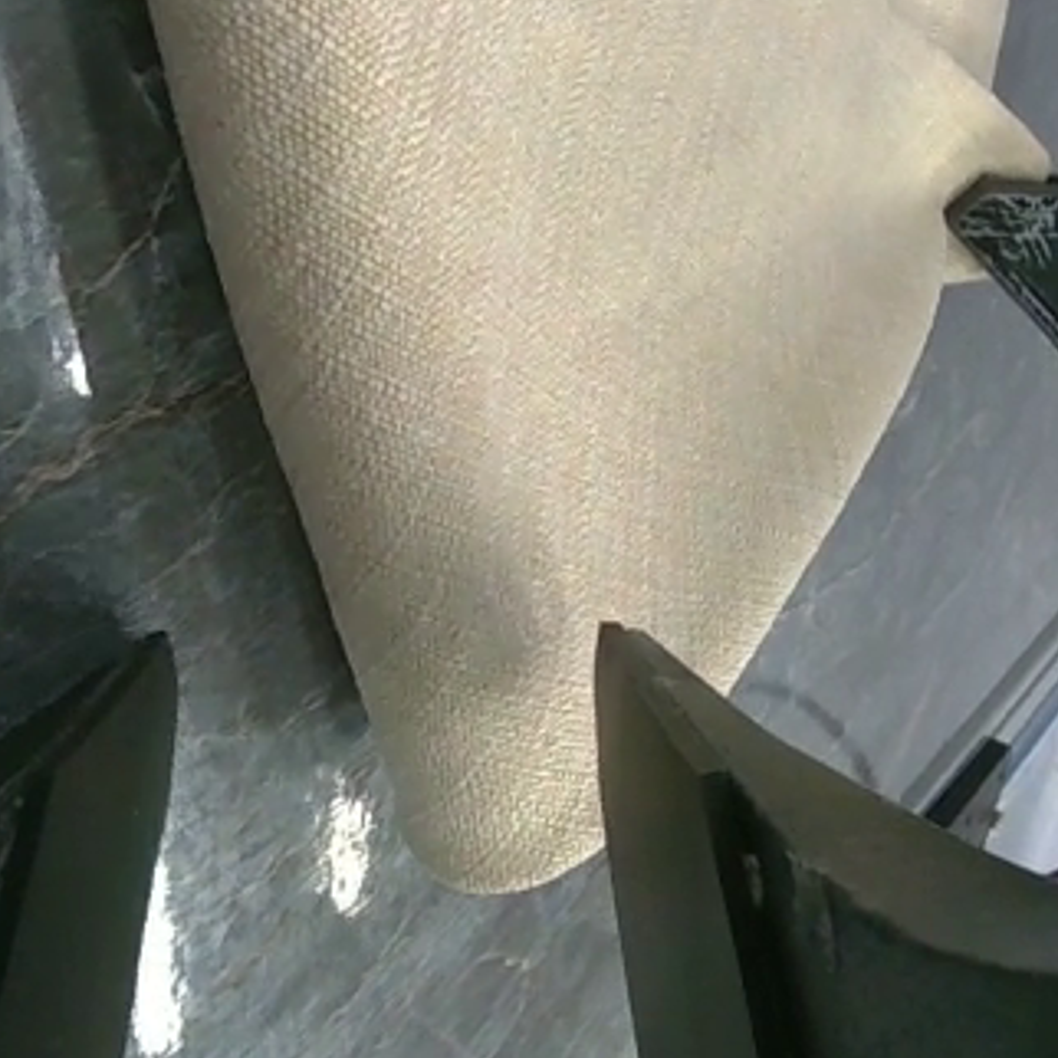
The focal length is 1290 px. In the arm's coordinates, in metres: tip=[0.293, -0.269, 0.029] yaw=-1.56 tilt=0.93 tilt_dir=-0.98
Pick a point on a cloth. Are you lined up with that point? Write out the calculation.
Cloth: at (583, 31)
Going straight down, the gripper lands at: (249, 605)
Gap right in the image ~ 0.048 m
Gap up in the image ~ 0.066 m
Image right, in the arm's axes = (cos(yaw), sin(yaw)) = (cos(-1.56), sin(-1.56)) = (0.011, -1.000)
Image up, in the arm's axes = (-sin(yaw), cos(yaw)) = (1.000, 0.011)
Move = gap right * image right + gap up * image up = 0.048 * (0.011, -1.000) + 0.066 * (1.000, 0.011) = (0.067, -0.047) m
Goal = tip + move = (0.293, -0.269) + (0.067, -0.047) = (0.360, -0.316) m
Distance to move = sqrt(0.067**2 + (-0.047)**2) = 0.082 m
Lined up (within 0.02 m)? 0.082 >= 0.02, so no
